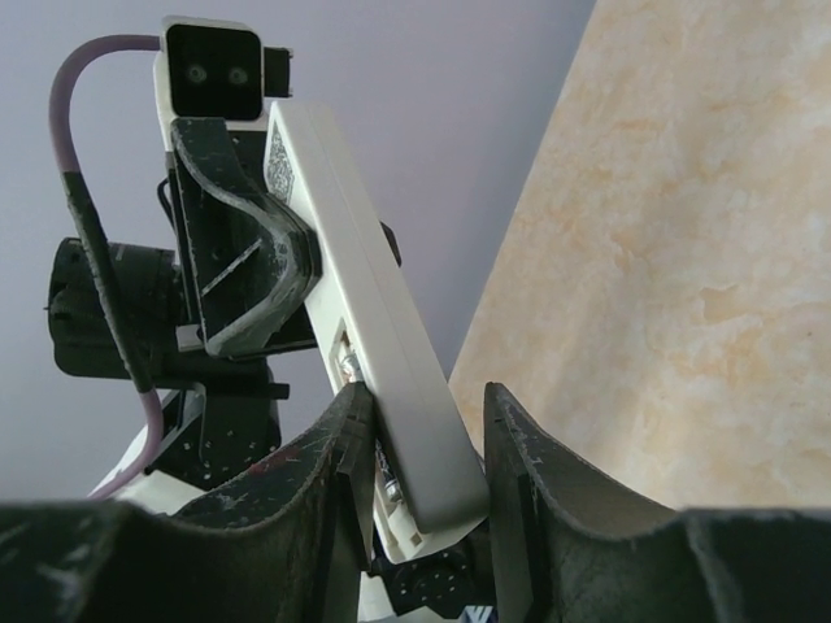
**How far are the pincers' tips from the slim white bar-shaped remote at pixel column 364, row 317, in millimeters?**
About 27mm.

